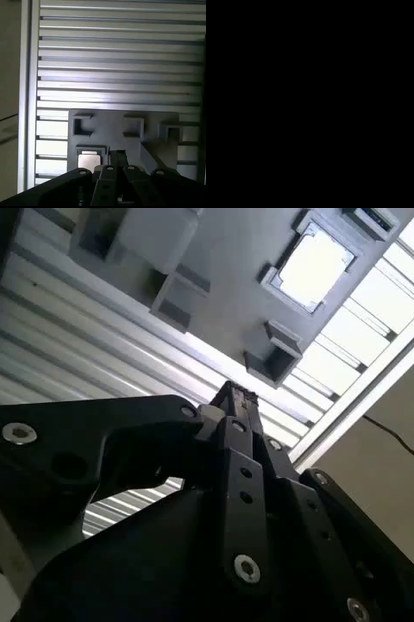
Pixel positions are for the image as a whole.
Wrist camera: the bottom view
is the camera less than 20 centimeters away from the point at (215, 256) no
For this image, determine the depth of the point at (411, 382). 122.1 centimeters
Depth estimate for the point at (111, 426), please. 8.8 centimeters
What's the depth to the pale square at (313, 268)? 26.6 centimeters
The point at (291, 276) or the point at (37, 491): which one is farther away from the camera? the point at (291, 276)
How far from the camera would you say the point at (135, 324) is? 31.8 centimeters
Depth estimate for the point at (132, 234), please. 14.9 centimeters
What's the 3D distance the point at (132, 234) to the pale square at (313, 268)? 17.0 centimeters
